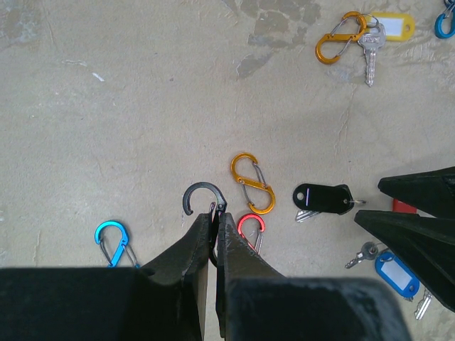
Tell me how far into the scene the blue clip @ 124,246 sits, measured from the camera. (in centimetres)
about 20.1 centimetres

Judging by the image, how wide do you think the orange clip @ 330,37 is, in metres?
about 0.018 metres

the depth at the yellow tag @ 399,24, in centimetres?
about 23.8 centimetres

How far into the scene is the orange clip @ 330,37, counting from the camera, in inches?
about 8.9 inches

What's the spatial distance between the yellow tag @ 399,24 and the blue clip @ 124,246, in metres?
about 0.292 metres

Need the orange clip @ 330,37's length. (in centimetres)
about 5.3 centimetres

